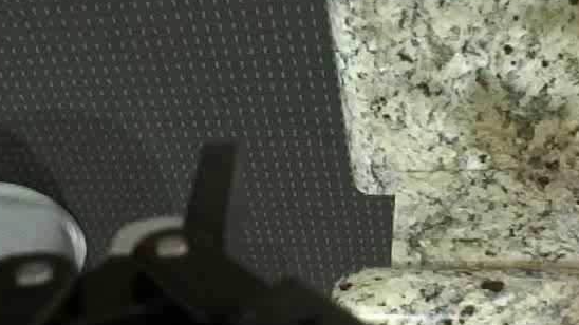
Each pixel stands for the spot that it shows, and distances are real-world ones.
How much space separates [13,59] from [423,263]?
1249 millimetres

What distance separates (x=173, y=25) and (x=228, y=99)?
179 mm

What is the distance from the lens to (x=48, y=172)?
1652 millimetres

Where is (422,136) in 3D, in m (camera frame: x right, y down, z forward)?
(0.075, -0.015, 0.435)

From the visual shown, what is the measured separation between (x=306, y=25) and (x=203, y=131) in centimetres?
32.8

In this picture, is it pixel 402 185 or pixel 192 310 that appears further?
pixel 402 185

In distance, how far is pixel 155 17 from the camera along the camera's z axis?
136.3cm

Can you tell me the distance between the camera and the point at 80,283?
0.379 feet

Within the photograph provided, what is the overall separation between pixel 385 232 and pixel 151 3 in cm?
67.5

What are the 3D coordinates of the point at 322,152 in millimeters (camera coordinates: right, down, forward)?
(65, -21, 1510)

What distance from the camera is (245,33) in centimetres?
135.5

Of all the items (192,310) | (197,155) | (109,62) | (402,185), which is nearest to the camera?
(192,310)

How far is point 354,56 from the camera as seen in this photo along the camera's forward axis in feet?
1.34

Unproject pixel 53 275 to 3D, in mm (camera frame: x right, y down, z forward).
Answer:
(-33, 16, 110)

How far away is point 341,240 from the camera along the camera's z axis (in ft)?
5.46

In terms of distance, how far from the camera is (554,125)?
41.7 centimetres

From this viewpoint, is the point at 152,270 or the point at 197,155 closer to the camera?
the point at 152,270

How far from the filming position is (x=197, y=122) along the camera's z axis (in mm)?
1505

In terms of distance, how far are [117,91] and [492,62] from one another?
117.1 centimetres

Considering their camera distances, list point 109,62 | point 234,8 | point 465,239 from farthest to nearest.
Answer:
point 109,62, point 234,8, point 465,239

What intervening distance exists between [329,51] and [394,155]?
924mm

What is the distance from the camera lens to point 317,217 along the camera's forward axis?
1.63 m
